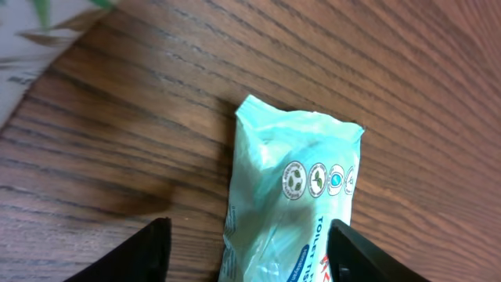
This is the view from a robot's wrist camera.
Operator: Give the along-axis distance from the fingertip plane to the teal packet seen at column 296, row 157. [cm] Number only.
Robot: 2.1
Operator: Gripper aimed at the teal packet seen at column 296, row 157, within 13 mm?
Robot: No
